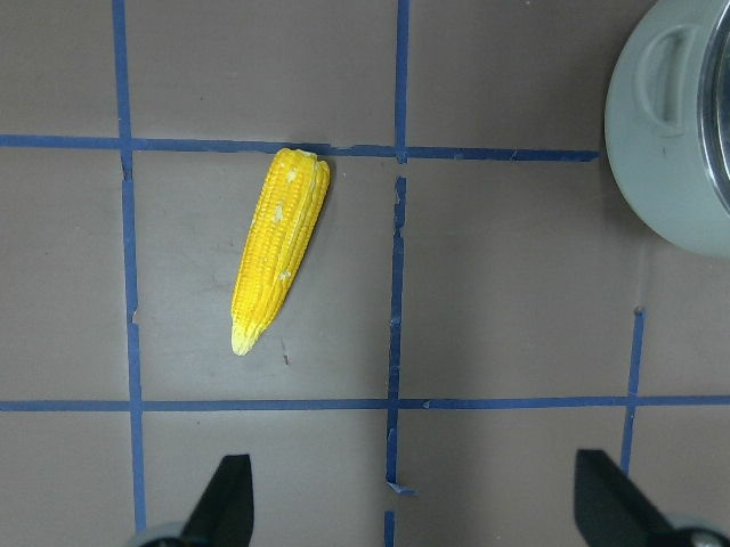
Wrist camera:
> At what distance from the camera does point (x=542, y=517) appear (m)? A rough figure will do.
About 0.54 m.
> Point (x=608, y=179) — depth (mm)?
491 mm.
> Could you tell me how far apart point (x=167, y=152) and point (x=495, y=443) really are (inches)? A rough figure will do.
Approximately 16 in.
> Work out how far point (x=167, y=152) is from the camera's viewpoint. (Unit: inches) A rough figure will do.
That's 18 in.
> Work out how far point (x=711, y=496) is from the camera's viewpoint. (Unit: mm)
554 mm.
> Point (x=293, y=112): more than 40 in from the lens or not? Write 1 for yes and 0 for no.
0
